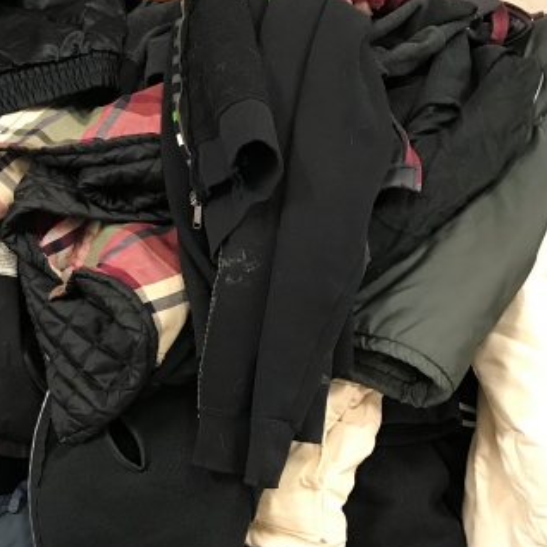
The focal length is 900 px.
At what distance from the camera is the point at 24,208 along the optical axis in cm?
79

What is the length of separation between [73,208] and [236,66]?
20cm

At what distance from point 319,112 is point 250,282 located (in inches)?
5.9

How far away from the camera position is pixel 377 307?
761 millimetres

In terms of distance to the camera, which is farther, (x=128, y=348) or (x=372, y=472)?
(x=372, y=472)

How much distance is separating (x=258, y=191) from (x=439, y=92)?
0.78 feet

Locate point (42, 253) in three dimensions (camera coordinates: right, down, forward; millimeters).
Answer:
(-211, -18, 808)

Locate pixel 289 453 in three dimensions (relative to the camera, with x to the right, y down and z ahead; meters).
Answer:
(0.01, 0.15, 0.77)

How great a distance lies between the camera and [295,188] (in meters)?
0.70

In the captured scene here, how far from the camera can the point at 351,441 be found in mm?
807

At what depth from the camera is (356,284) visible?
2.32ft

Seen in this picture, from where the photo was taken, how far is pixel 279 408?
0.70 meters

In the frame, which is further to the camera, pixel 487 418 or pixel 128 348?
pixel 487 418

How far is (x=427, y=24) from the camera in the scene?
0.88 metres

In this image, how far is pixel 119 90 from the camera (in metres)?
0.90

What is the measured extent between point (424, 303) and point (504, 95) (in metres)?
0.22

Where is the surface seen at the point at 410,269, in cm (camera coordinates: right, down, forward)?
(12, 0, 77)

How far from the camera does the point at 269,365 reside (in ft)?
2.29

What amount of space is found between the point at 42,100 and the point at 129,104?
86 mm

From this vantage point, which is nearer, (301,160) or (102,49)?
(301,160)

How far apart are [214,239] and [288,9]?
0.22 metres
